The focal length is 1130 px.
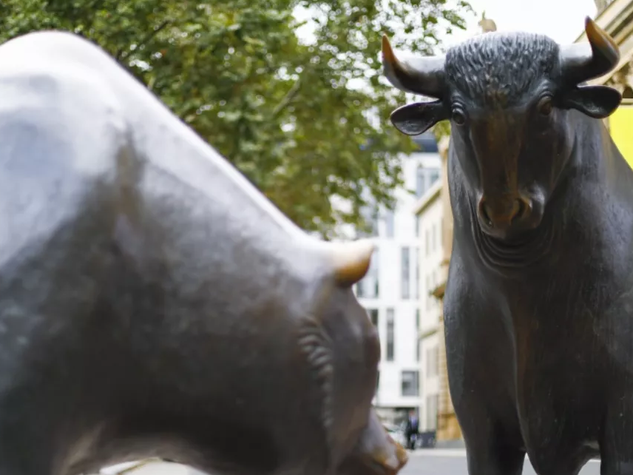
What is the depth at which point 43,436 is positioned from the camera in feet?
4.67

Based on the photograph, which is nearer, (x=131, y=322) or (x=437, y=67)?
(x=131, y=322)

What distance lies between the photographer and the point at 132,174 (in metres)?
1.58

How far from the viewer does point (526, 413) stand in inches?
164

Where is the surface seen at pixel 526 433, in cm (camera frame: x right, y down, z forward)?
(78, 73, 422)

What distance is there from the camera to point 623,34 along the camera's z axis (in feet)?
122

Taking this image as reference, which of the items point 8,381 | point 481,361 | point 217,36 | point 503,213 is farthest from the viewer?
point 217,36

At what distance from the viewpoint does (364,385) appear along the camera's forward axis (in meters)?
1.82

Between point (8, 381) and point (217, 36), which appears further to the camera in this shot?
point (217, 36)

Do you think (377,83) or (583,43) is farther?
(377,83)

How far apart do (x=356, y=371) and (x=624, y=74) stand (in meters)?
37.1

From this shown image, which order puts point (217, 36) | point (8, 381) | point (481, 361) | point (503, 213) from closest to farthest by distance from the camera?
point (8, 381) < point (503, 213) < point (481, 361) < point (217, 36)

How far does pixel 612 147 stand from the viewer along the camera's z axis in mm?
4488

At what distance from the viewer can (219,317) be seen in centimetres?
163

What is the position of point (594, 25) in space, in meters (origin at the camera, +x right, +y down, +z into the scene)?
(0.86, -0.66, 3.53)

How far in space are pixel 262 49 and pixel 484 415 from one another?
1306cm

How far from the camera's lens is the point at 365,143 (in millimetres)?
21183

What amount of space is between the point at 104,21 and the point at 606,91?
13436 mm

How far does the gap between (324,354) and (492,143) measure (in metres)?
2.03

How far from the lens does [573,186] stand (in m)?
4.04

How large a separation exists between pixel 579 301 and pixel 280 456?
2.54 metres

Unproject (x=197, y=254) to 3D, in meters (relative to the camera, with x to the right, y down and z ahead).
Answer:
(-0.17, 0.02, 1.63)

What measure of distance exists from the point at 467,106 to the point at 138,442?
2.26 m
